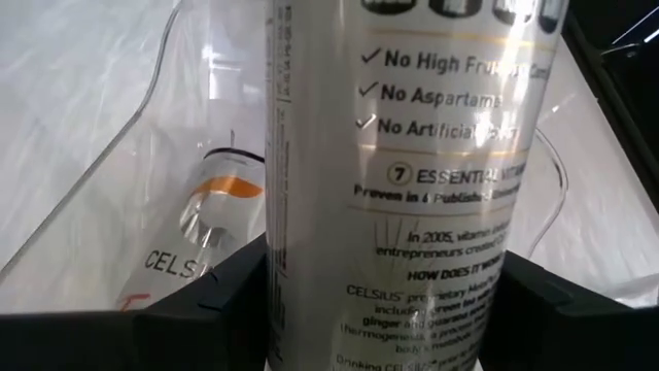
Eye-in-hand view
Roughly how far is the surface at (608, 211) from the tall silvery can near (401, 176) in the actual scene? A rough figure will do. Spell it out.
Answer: fourteen inches
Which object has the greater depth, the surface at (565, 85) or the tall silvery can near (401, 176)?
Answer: the surface at (565, 85)
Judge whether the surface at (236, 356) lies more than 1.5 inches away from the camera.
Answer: yes
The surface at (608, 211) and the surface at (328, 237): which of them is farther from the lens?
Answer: the surface at (608, 211)
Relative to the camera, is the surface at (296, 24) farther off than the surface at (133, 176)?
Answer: no
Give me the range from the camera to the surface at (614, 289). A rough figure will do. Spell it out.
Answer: eleven inches
